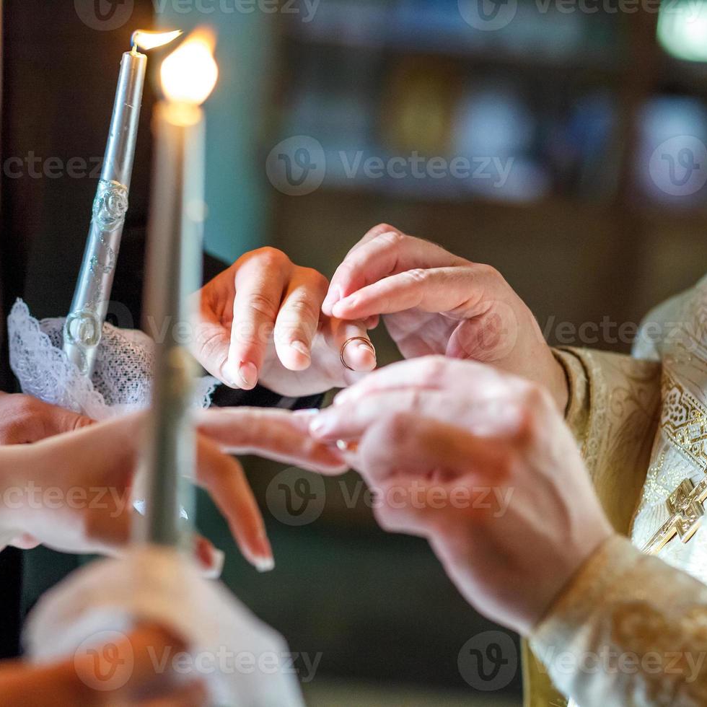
1. So how far away from us is the lit candle at (178, 279) in this picture? Answer in a sentence.
It's roughly 54.7 cm from the lens.
2. I need the width of the lit candle at (178, 279). Tell me briefly.
The lit candle at (178, 279): about 2.1 cm.
